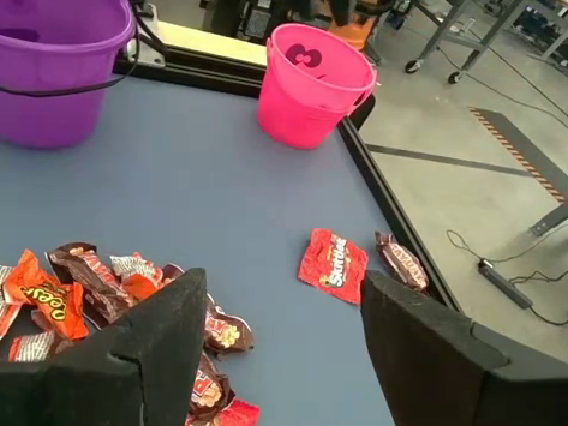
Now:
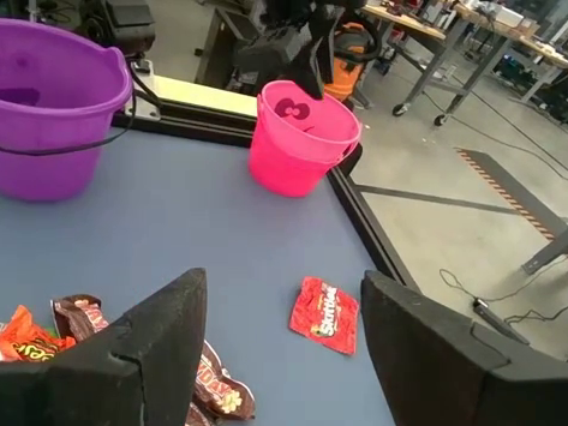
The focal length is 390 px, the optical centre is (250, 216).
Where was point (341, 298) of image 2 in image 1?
[351, 249]
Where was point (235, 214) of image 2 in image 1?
[244, 164]
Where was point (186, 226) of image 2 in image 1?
[193, 176]
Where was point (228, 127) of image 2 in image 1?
[236, 76]
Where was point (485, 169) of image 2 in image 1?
[498, 130]
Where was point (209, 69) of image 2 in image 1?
[215, 21]
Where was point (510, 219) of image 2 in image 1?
[521, 180]
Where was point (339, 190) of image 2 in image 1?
[350, 142]
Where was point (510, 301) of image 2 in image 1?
[516, 262]
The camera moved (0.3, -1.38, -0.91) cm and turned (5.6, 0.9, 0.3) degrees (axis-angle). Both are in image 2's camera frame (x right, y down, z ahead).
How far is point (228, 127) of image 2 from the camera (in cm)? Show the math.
Same point in image 1: (236, 76)
Lens distortion: small
Without the rotation = (236, 76) rotated by (-5.6, -0.9, -0.3) degrees = (230, 118)
Parallax in y = 118 − 127 = -9 px, too small to triangulate
Depth ≈ 62.3 cm
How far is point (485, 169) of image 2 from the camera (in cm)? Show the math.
Same point in image 1: (498, 130)
Lens distortion: small
Without the rotation = (498, 130) rotated by (-5.6, -0.9, -0.3) degrees = (485, 169)
Parallax in x = 485 − 485 = 0 px, too small to triangulate
Depth ≈ 336.8 cm
